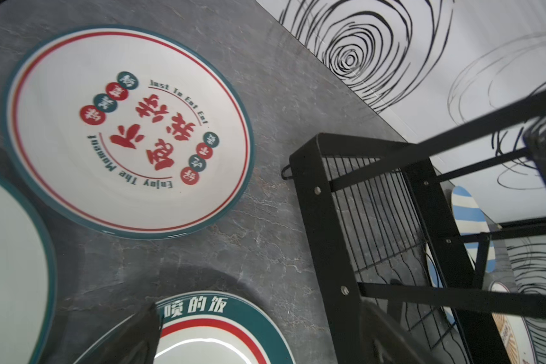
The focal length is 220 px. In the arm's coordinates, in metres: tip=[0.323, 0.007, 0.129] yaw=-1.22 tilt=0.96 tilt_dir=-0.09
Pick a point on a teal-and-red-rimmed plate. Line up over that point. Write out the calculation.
Teal-and-red-rimmed plate: pixel (129, 132)
Spot straight below the gripper: (195, 293)
Error right in the picture ~ -0.073 m
Error up in the picture ~ 0.132 m
Picture right, in the arm's axes = (cos(yaw), sin(yaw)) = (cos(-1.22), sin(-1.22)) = (0.344, -0.939)
Picture up, in the arm's axes = (-sin(yaw), cos(yaw)) = (0.939, 0.344)
Move = error right * picture right + error up * picture up = -0.073 * (0.344, -0.939) + 0.132 * (0.939, 0.344) = (0.099, 0.114) m
New position = tip + move = (0.323, 0.007) + (0.099, 0.114) = (0.422, 0.121) m
Length of the move = sqrt(0.099**2 + 0.114**2) = 0.151 m
Lined up before moving (within 0.02 m)? 0.151 >= 0.02, so no
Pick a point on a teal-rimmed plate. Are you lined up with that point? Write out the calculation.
Teal-rimmed plate: pixel (9, 223)
Spot straight below the gripper: (195, 293)
Error right in the picture ~ -0.126 m
Error up in the picture ~ 0.044 m
Picture right, in the arm's axes = (cos(yaw), sin(yaw)) = (cos(-1.22), sin(-1.22)) = (0.344, -0.939)
Picture up, in the arm's axes = (-sin(yaw), cos(yaw)) = (0.939, 0.344)
Move = error right * picture right + error up * picture up = -0.126 * (0.344, -0.939) + 0.044 * (0.939, 0.344) = (-0.002, 0.133) m
New position = tip + move = (0.323, 0.007) + (-0.002, 0.133) = (0.321, 0.140) m
Length of the move = sqrt((-0.002)**2 + 0.133**2) = 0.133 m
Lined up (within 0.02 m)? 0.133 >= 0.02, so no
